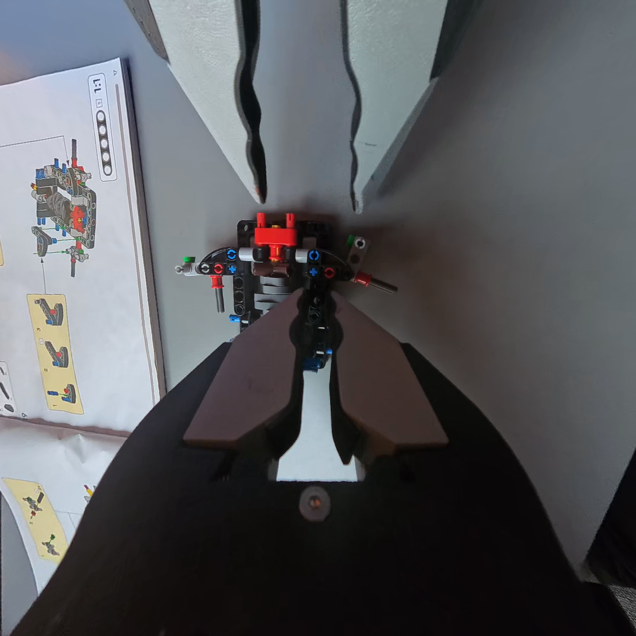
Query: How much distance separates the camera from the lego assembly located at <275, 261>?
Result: ~14.4 cm
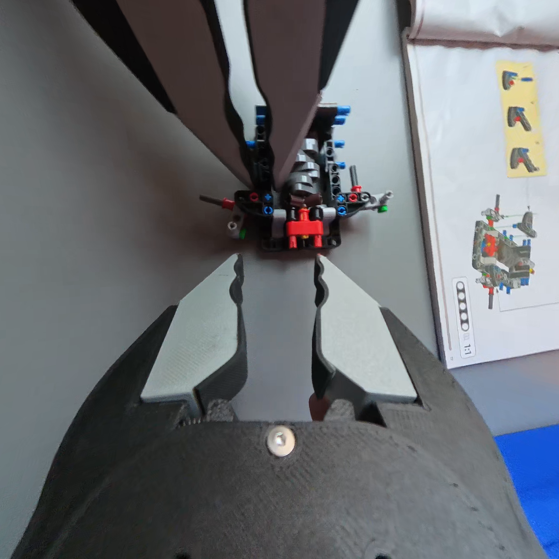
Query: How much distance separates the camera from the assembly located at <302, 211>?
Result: ~14.8 cm
